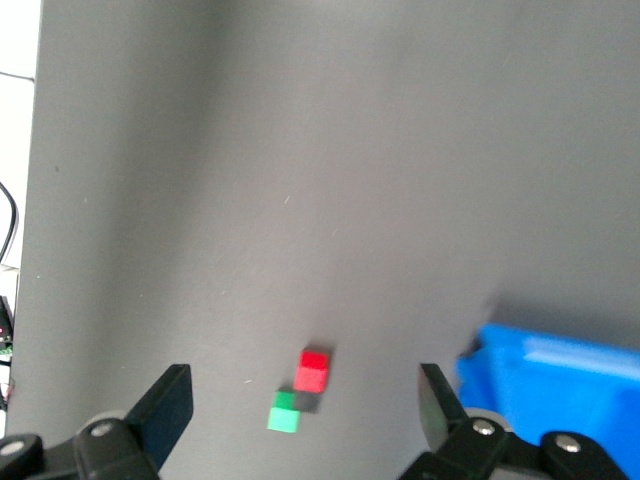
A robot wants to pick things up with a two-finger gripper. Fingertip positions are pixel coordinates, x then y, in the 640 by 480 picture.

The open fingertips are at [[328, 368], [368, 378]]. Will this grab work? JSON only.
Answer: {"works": false, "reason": "misses"}

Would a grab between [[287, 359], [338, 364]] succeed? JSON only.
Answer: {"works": true}

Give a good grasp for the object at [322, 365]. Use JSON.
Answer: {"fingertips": [[289, 366], [333, 373]]}

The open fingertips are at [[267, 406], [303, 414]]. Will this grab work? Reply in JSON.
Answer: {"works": true}

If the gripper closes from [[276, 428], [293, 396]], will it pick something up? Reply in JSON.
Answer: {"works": true}

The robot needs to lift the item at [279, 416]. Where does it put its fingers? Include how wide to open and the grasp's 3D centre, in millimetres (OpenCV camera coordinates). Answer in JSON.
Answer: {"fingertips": [[264, 407], [305, 416]], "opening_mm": 59, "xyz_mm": [-51, 233, 528]}

